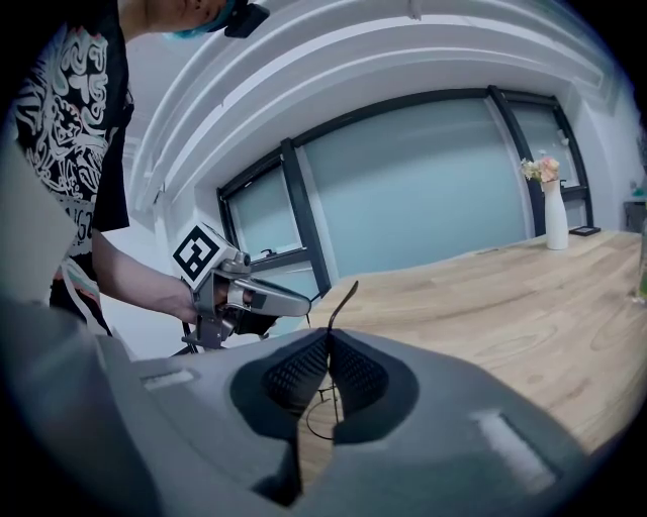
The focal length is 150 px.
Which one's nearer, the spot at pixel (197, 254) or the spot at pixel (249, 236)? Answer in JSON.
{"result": "spot at pixel (197, 254)"}
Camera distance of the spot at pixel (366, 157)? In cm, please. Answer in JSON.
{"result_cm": 83.2}
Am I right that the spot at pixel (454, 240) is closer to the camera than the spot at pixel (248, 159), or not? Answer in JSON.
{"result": true}
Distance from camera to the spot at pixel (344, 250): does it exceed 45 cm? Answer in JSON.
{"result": true}
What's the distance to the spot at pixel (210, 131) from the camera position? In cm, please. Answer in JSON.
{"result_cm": 79.1}
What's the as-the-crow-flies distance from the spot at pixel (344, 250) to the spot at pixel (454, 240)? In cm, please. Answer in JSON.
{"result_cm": 70.9}
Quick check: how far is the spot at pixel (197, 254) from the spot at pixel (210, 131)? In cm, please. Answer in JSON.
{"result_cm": 130.3}
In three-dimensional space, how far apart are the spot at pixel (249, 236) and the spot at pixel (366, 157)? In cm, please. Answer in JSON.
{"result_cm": 112.2}
